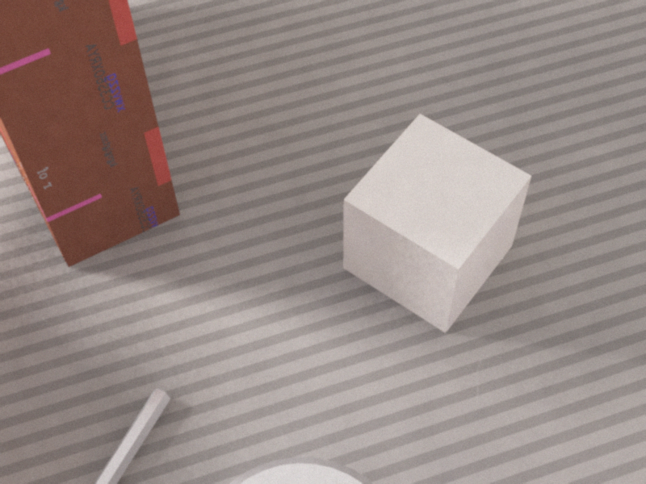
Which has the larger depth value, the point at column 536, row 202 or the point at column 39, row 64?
The point at column 536, row 202.
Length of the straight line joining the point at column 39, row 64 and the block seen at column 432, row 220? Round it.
About 7 inches.
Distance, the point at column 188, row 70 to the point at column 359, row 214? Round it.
About 7 inches.
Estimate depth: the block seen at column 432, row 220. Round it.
About 17 inches.
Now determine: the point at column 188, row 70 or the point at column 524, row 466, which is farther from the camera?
The point at column 188, row 70.
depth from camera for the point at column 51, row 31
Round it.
About 14 inches.
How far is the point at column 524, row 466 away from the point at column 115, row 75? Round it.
About 9 inches.
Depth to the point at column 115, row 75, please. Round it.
About 16 inches.
